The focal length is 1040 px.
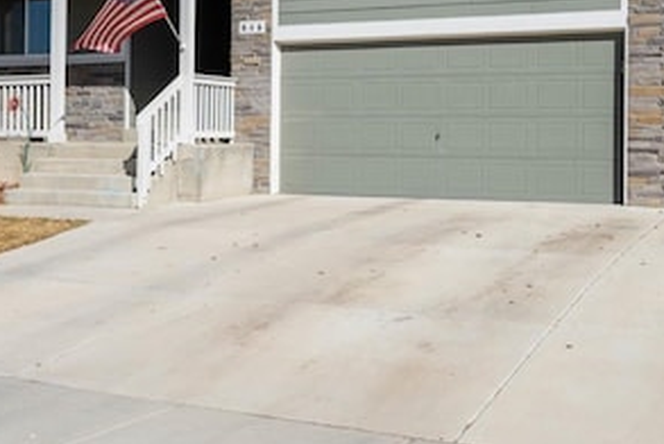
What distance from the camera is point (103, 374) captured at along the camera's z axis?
740 centimetres

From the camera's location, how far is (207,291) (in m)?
9.21

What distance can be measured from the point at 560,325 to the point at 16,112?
10.6 meters

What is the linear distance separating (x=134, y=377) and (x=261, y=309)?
153 cm

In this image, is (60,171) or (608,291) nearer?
(608,291)

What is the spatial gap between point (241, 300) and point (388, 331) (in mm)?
1579

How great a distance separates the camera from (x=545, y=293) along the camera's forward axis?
28.0ft

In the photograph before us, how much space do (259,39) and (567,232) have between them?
6033 mm

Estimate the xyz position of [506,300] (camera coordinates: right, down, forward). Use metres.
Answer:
(1.41, 0.63, 8.42)

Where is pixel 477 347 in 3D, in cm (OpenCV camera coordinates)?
(102, 88, 735)

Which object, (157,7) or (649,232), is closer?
(649,232)

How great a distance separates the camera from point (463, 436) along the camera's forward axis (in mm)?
5942

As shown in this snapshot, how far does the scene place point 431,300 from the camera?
8.56 metres

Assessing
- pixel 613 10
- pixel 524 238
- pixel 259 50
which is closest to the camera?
pixel 524 238

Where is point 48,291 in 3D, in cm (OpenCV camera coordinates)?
(-254, 61, 959)

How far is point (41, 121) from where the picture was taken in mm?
15794

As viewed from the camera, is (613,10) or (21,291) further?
(613,10)

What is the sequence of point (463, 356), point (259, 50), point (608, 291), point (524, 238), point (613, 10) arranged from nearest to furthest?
1. point (463, 356)
2. point (608, 291)
3. point (524, 238)
4. point (613, 10)
5. point (259, 50)

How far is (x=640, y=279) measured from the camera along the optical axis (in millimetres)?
8835

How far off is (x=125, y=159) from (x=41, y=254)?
4024mm

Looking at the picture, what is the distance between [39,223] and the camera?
1258cm

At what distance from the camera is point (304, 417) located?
639 centimetres

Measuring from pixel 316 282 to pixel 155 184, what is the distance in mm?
5188
